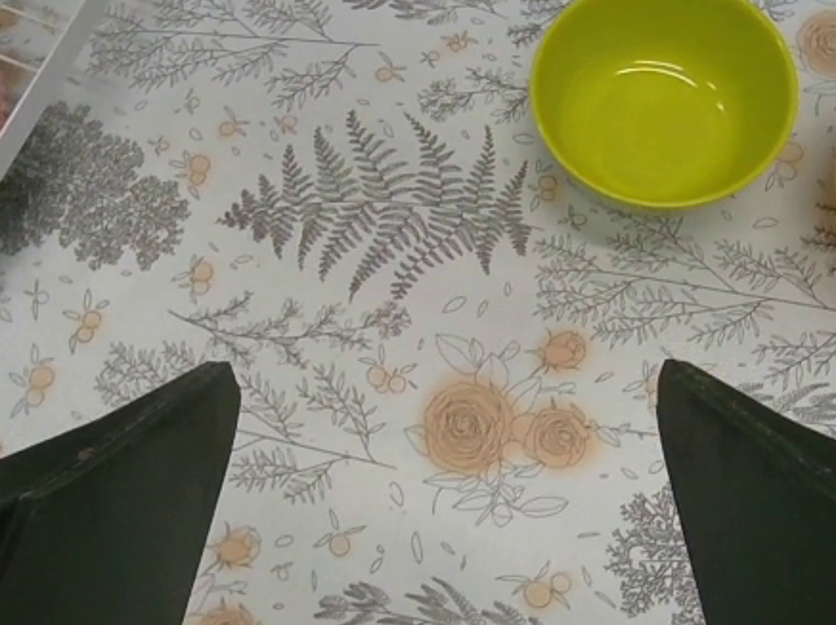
In a straight line, how far is the lime green bowl at (662, 73) from the fingertips? Answer in cm. -> 27.0 cm
